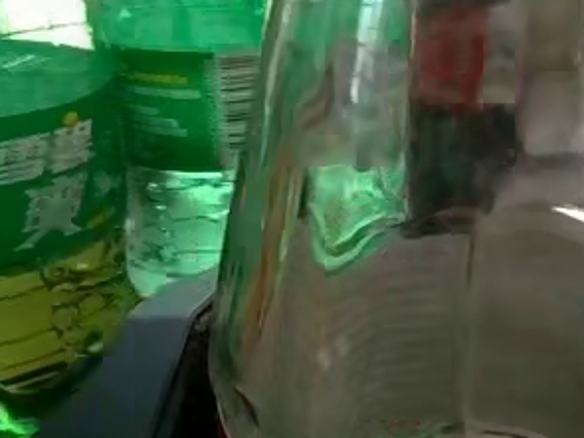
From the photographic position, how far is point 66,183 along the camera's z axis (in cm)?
17.0

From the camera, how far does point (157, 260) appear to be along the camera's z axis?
8.42 inches

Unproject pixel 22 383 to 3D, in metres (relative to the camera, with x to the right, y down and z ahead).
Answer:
(-0.060, 0.037, 0.183)

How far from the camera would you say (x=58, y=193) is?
0.553ft

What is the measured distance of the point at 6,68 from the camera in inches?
6.29

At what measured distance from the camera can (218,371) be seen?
0.225 ft

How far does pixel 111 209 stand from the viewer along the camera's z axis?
18.4cm

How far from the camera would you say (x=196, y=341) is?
76mm

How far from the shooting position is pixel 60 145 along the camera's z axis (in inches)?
6.54

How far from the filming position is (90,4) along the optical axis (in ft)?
0.65

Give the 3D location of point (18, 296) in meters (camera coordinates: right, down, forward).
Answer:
(-0.057, 0.016, 0.173)
